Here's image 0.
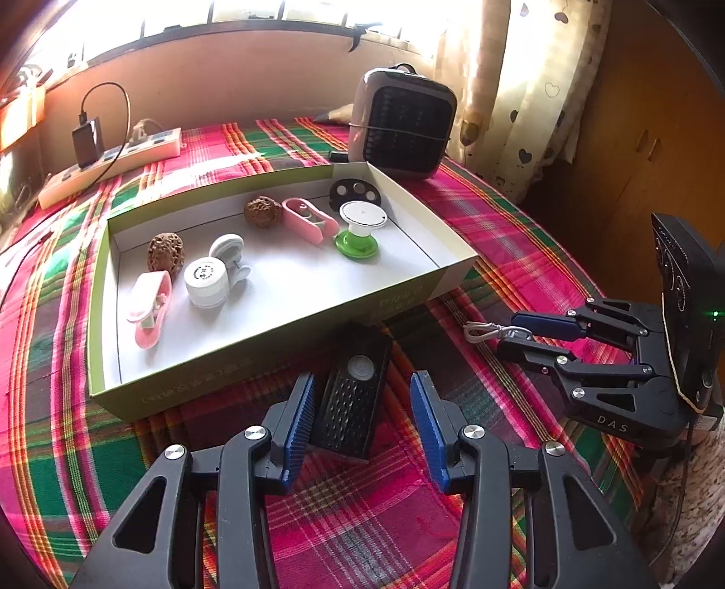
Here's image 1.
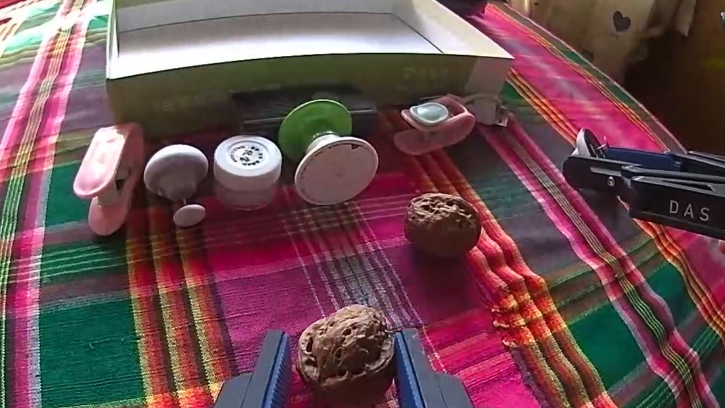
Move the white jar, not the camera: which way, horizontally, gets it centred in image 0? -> right
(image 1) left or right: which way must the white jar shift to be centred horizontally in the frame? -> right
